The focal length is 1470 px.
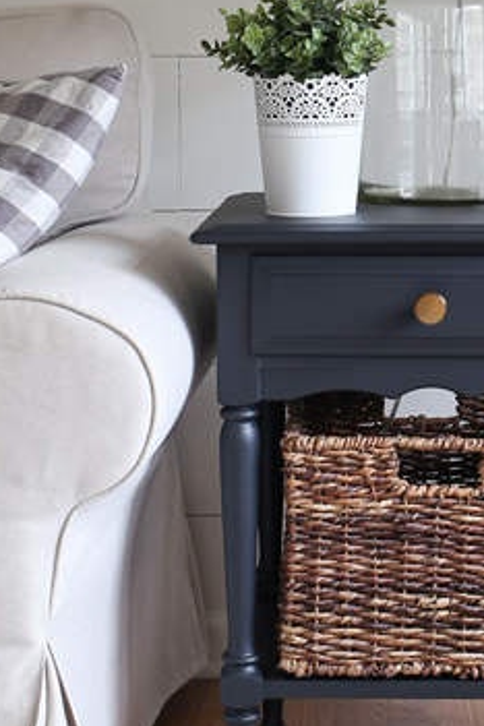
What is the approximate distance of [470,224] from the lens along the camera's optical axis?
1.51 metres

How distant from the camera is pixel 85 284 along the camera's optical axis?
1.40 metres

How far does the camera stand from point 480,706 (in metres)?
2.09

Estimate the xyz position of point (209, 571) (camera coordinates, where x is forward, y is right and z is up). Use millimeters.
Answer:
(2216, -48, -311)

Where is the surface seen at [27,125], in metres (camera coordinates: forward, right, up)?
(1.61, -0.24, 0.26)

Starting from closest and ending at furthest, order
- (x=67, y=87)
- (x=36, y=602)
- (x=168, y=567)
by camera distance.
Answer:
(x=36, y=602), (x=67, y=87), (x=168, y=567)

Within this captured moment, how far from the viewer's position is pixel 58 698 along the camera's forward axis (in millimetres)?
1406

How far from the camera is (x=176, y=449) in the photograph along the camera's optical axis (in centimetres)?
216

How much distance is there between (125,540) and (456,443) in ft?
1.27

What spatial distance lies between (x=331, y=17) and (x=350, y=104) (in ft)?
0.31

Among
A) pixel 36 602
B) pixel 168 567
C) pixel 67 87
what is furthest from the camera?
pixel 168 567

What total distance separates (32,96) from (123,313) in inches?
15.4

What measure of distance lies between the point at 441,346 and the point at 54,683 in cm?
52

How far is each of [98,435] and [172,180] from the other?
2.86 feet

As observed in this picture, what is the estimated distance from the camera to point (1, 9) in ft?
6.54

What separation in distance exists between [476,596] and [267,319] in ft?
1.24

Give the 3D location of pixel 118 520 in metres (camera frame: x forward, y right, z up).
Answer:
(1.59, -0.13, -0.17)

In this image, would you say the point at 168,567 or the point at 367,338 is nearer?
the point at 367,338

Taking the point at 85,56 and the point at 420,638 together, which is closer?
the point at 420,638

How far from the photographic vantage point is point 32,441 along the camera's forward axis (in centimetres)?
135

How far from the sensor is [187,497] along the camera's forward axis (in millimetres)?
2210

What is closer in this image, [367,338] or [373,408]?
[367,338]

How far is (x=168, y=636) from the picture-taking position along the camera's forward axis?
199cm
